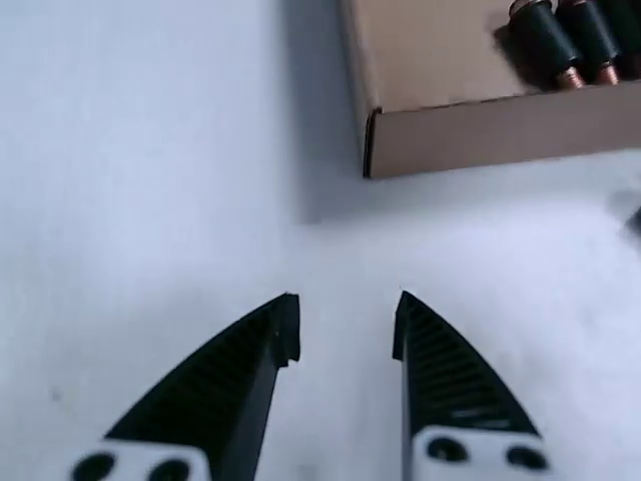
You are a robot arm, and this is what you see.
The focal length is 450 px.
(1) Calculate the distance from the surface at [372, 256] to the surface at [480, 243].
Solution: 0.045 m
(2) Tell me how far into the scene the surface at [69, 294] sits, measured from the camera.
Solution: 0.187 m
(3) How far from the camera would you say the surface at [372, 256] is?
Solution: 0.187 m
(4) Measure the straight-line distance from the surface at [326, 33] to the surface at [55, 267].
Solution: 0.171 m
